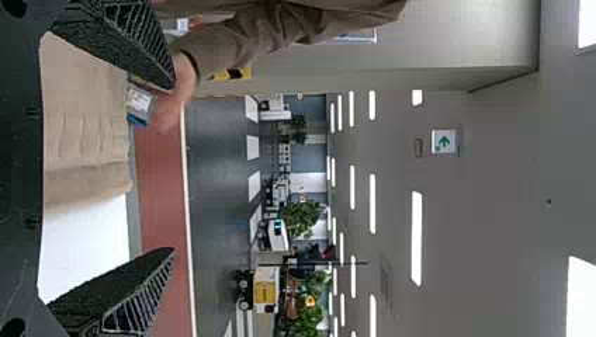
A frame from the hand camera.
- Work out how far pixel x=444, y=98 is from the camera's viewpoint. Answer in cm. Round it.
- That's 326 centimeters.
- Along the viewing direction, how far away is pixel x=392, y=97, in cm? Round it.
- 504 centimeters, roughly.
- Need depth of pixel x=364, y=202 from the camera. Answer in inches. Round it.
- It's roughly 285 inches from the lens.
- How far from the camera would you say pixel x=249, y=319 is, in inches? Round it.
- About 234 inches.
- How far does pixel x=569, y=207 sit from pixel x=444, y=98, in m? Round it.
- approx 1.77 meters
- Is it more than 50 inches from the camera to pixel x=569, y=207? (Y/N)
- Y.
